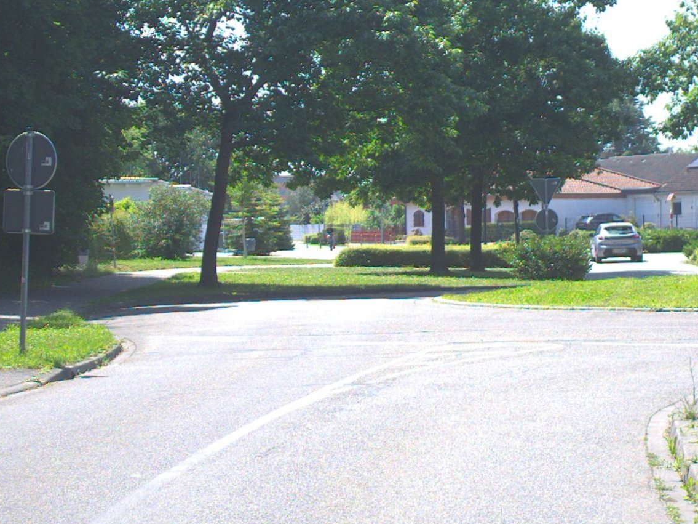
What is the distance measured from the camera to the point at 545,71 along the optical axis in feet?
204

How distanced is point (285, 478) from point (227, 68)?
30.3 metres

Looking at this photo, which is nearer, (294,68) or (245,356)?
(245,356)

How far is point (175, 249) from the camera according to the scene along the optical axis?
256 ft

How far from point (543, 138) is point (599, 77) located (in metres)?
2.40

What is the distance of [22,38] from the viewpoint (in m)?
38.2

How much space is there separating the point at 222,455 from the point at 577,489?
2.67 m

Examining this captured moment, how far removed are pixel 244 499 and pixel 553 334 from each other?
624 inches

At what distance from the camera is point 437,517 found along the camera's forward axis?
11133 millimetres

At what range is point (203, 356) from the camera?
82.0 feet

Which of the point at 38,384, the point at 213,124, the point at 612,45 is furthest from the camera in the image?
the point at 612,45

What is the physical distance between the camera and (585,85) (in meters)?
57.6

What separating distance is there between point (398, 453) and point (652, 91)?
4509cm

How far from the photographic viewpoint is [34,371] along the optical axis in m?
21.3

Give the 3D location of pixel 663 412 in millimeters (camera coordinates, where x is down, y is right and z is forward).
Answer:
(1207, 2553, 17064)

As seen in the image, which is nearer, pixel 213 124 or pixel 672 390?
pixel 672 390

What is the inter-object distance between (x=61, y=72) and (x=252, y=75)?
15.2ft

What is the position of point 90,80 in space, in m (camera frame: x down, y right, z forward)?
(-3.58, -5.14, 41.94)

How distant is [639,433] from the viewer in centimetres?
1541

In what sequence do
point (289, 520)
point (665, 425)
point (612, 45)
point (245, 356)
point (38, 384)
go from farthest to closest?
point (612, 45) → point (245, 356) → point (38, 384) → point (665, 425) → point (289, 520)

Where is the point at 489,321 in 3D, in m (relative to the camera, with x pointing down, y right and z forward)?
(0.85, 2.04, 30.44)

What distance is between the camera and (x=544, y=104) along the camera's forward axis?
191 feet

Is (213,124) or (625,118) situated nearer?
(213,124)
